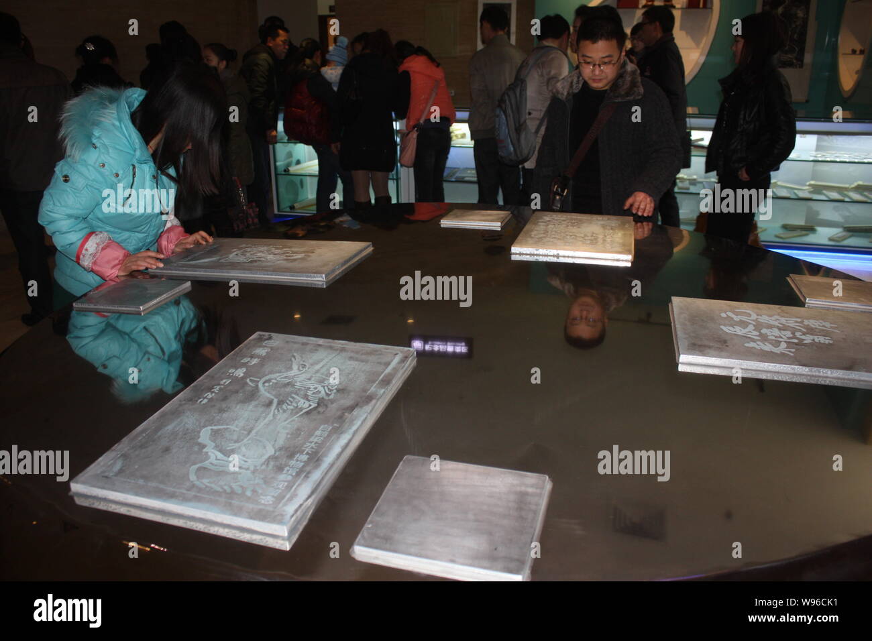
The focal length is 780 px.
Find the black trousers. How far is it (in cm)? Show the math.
Location: (261, 177)
Opposite edges: (257, 134), (264, 224)
Size in the image = √((264 − 257)² + (224 − 134)²) = 90 px
Real size ≈ 46.3 cm
Depth = focal length × real size / size in the image = 780 × 46.3 / 90 = 401.3 cm
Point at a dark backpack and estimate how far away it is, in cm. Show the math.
Location: (516, 121)
Opposite edges: (512, 165), (541, 47)
Size in the image = √((541 − 512)² + (165 − 47)²) = 122 px
Real size ≈ 49.0 cm
Depth = focal length × real size / size in the image = 780 × 49.0 / 122 = 313.3 cm
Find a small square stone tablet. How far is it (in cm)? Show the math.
Location: (456, 521)
Opposite edges: (363, 526), (543, 517)
Size in the image = √((543 − 363)² + (526 − 517)²) = 180 px
Real size ≈ 24.4 cm
Depth = focal length × real size / size in the image = 780 × 24.4 / 180 = 105.7 cm
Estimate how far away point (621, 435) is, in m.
1.17
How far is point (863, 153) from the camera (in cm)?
339.4
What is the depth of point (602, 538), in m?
1.05
